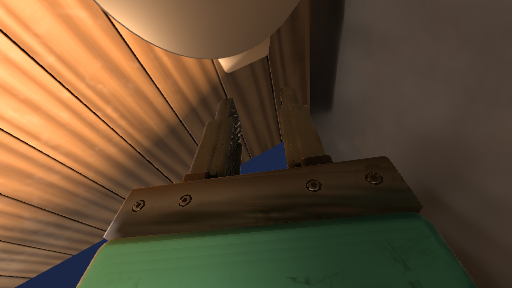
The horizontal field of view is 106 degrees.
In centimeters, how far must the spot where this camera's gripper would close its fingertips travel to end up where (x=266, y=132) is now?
61.2

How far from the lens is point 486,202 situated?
483mm

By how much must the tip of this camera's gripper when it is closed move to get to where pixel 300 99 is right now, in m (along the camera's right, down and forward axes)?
(0.164, -0.139, 0.576)

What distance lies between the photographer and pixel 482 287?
61.4 centimetres

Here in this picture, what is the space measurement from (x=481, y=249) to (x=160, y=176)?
0.992m

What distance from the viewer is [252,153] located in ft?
2.650

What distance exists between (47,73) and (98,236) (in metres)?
0.614

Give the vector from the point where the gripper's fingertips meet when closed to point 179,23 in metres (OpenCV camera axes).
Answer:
(-0.080, -0.096, 0.047)

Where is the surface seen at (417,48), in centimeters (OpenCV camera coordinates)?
(37.9, -22.4, 45.7)

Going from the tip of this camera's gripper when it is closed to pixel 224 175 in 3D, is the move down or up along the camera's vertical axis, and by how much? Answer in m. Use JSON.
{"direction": "down", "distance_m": 0.042}

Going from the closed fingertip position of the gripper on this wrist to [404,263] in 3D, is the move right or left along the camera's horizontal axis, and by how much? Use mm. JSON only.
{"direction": "right", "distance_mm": 29}

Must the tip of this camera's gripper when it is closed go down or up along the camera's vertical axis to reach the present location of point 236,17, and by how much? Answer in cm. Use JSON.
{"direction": "up", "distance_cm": 11.5}

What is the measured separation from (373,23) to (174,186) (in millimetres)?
662

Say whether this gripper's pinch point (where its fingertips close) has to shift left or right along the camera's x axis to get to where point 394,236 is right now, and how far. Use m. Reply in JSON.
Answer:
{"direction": "right", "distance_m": 0.030}

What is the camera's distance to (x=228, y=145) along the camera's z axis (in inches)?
4.13

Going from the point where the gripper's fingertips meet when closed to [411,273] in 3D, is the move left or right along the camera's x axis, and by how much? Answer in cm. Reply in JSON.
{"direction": "right", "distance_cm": 2.9}

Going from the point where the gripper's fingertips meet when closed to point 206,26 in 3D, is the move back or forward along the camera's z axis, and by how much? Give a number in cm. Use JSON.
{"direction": "forward", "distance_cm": 6.0}

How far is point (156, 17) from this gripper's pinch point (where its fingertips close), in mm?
140

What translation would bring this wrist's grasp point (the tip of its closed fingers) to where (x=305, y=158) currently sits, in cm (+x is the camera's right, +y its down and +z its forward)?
(1.8, 3.3, -7.0)

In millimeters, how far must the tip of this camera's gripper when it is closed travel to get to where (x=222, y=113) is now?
34
